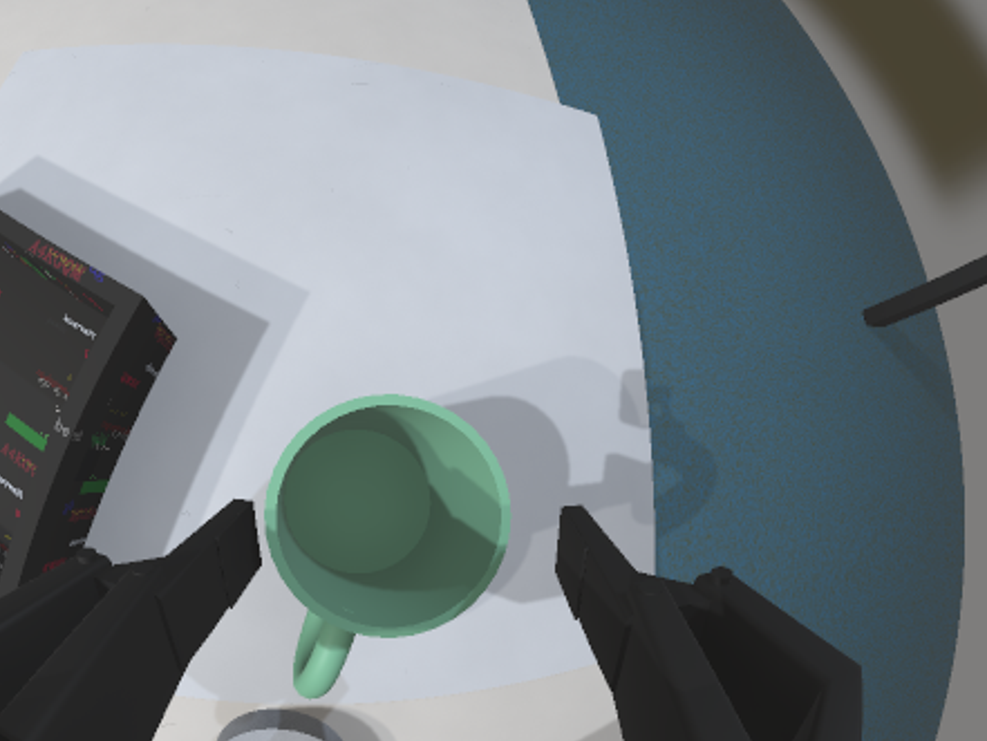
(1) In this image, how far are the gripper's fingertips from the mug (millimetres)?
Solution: about 76 mm
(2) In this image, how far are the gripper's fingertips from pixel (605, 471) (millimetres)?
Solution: about 146 mm
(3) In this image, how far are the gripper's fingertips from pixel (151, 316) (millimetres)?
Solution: about 117 mm
